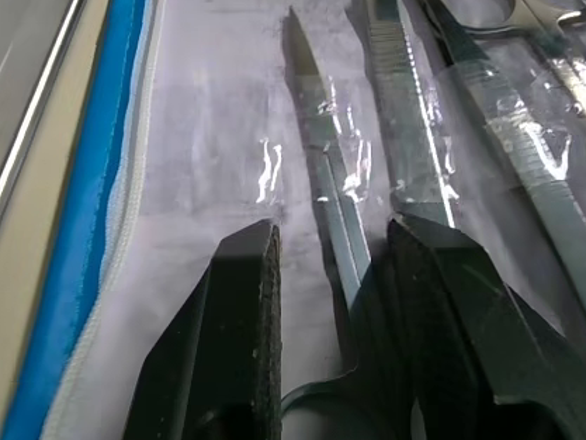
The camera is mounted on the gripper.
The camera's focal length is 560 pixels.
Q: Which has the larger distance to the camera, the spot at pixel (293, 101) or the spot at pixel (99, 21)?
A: The spot at pixel (99, 21).
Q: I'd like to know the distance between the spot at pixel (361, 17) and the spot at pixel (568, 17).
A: About 52 millimetres.
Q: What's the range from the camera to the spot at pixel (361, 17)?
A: About 139 millimetres.
